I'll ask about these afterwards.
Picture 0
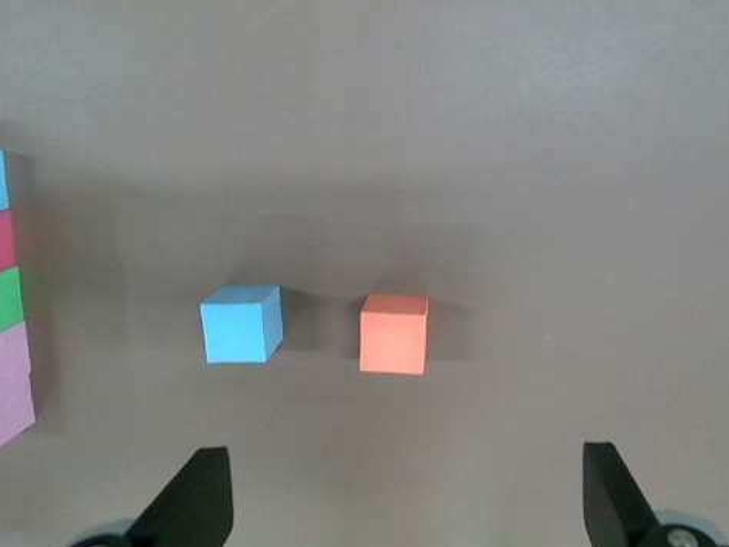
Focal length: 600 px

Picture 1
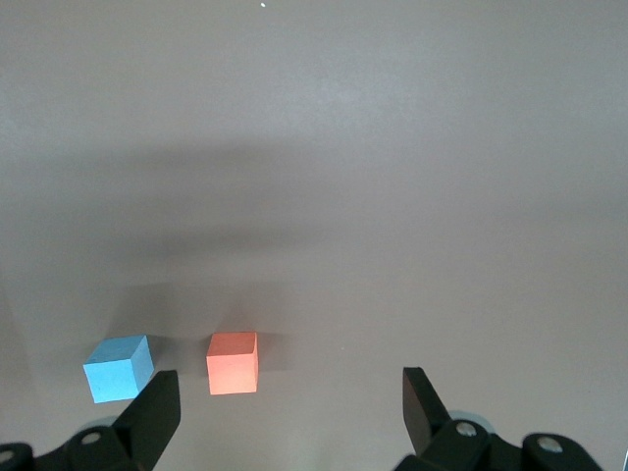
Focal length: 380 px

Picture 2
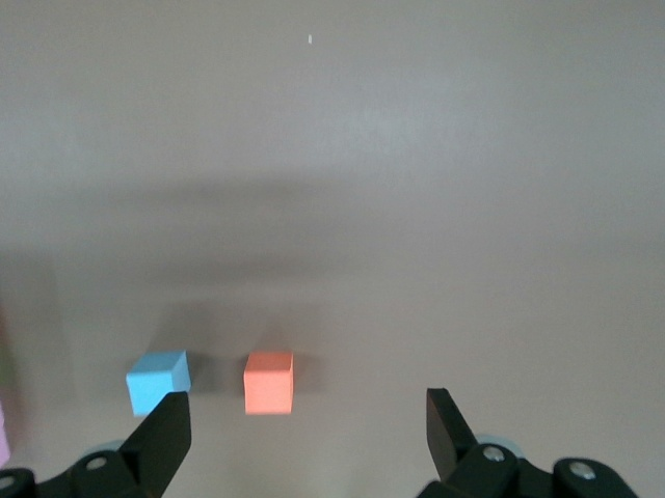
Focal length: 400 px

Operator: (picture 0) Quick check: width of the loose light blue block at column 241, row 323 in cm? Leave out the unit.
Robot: 7.8
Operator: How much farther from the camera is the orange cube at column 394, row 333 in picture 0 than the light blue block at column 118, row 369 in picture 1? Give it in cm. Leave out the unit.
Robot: 8.9
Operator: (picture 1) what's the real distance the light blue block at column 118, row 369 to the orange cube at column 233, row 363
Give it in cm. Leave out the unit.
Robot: 14.4
